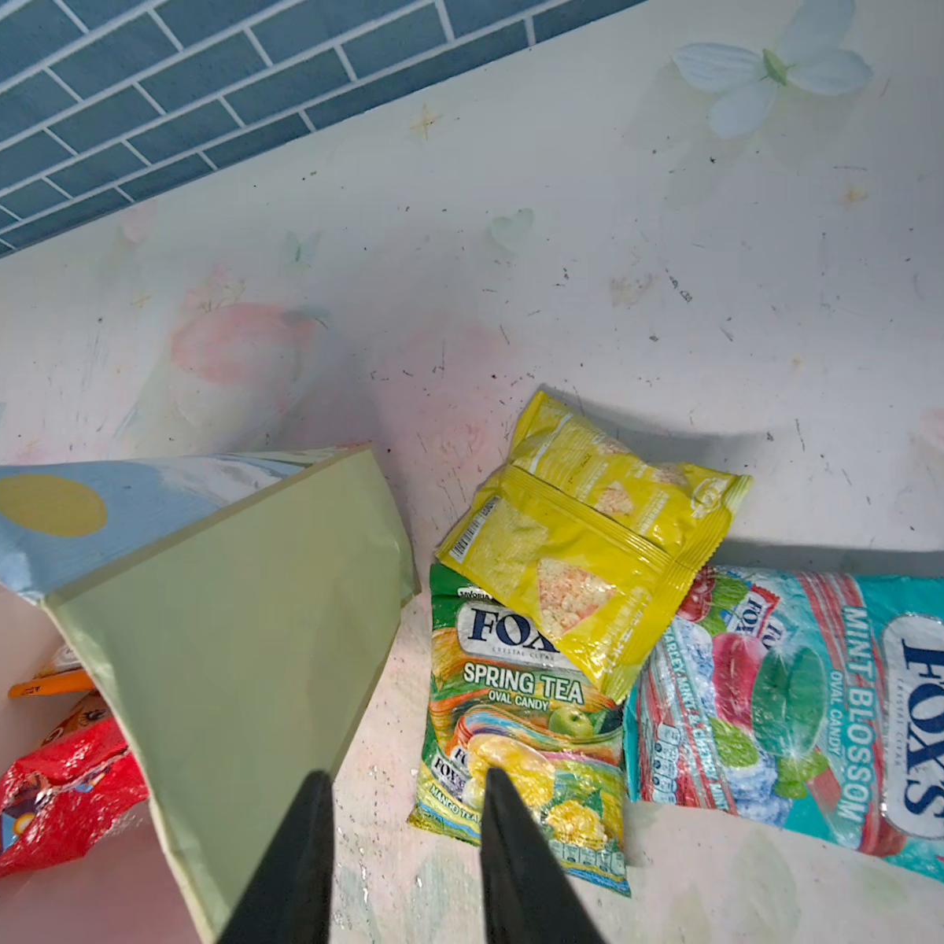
hand lateral shift for the yellow pack at <586, 536>: 0.111 m right.
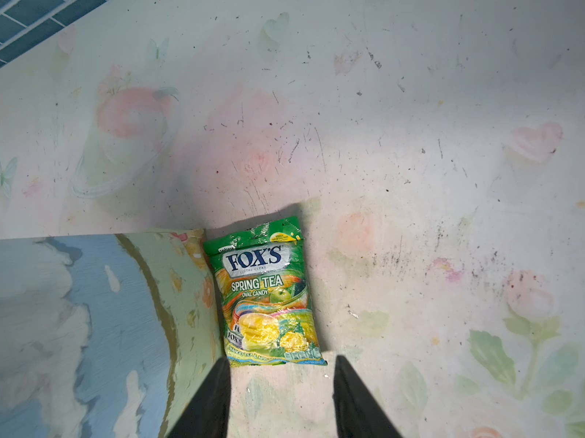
hand lateral shift for the green chip bag at <258, 256>: 0.019 m left.
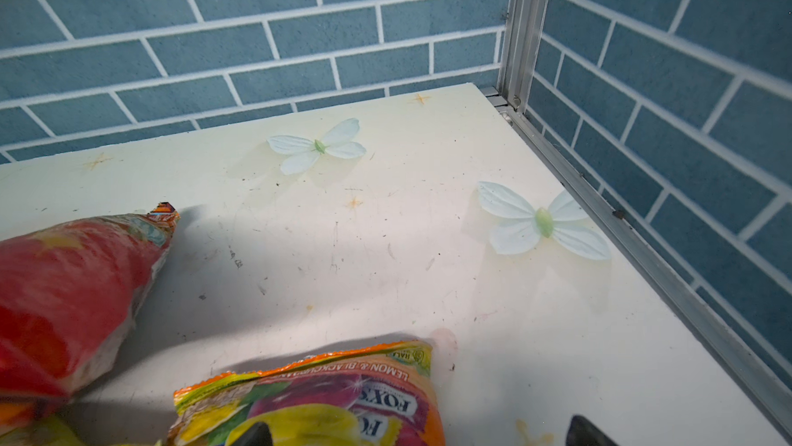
hand lateral shift for the red pack at <70, 276>: 0.145 m left.
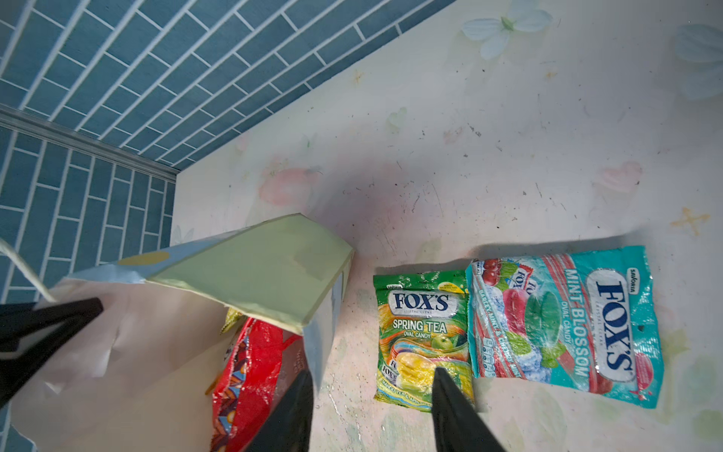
hand lateral shift for the teal packet at <563, 327>: 0.194 m right.
